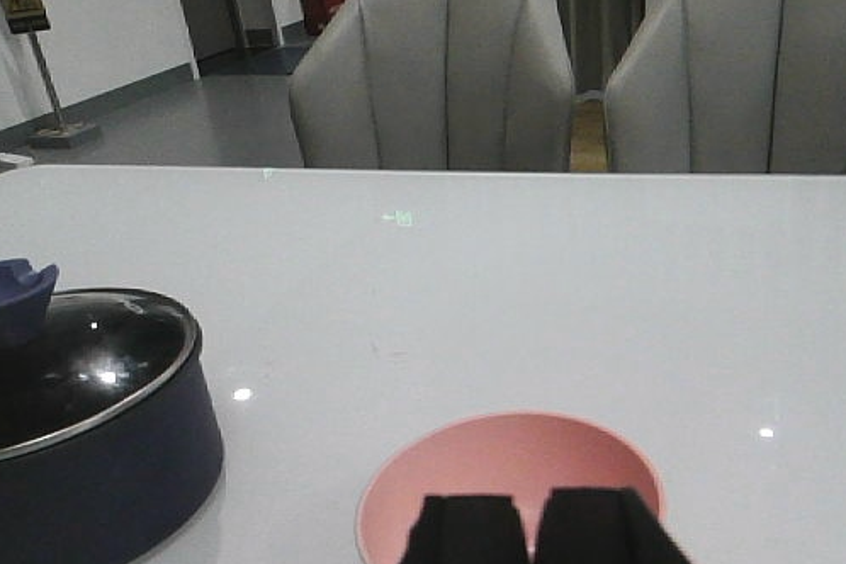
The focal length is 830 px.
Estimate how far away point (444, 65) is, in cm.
138.5
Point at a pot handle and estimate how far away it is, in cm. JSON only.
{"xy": [12, 294], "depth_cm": 42.3}
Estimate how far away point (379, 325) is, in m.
0.648
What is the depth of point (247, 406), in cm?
56.1
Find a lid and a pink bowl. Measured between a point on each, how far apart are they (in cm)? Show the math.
Lid: pixel (106, 347), depth: about 46.0 cm
Pink bowl: pixel (522, 456), depth: about 42.9 cm
Difference in the image plane: about 23.4 cm
Depth difference = 46.0 - 42.9 = 3.1 cm
Distance = sqrt(difference in the image plane^2 + depth difference^2) = sqrt(23.4^2 + 3.1^2) = 23.6 cm
